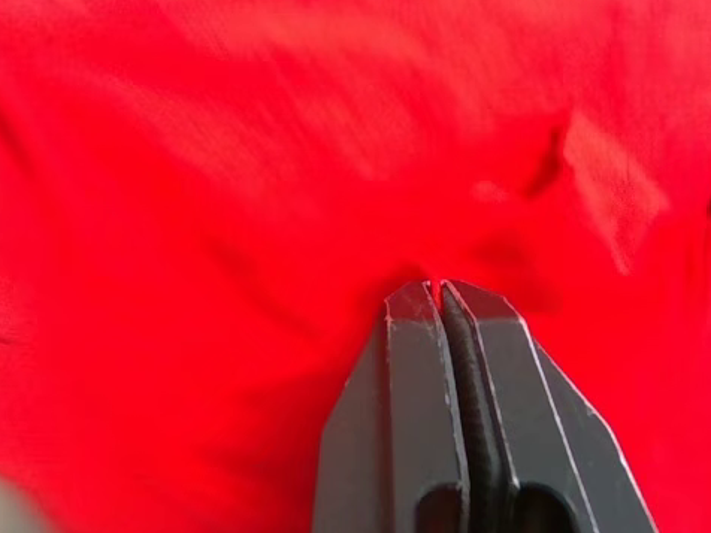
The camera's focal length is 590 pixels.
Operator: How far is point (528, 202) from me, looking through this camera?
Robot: Approx. 0.108 m
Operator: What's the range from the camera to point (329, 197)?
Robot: Approx. 0.103 m
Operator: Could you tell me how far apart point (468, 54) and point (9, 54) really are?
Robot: Approx. 0.085 m
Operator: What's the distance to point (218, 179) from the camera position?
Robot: Approx. 0.101 m
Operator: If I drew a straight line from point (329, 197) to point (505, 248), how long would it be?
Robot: Approx. 0.033 m
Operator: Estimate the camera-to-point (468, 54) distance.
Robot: Approx. 0.115 m
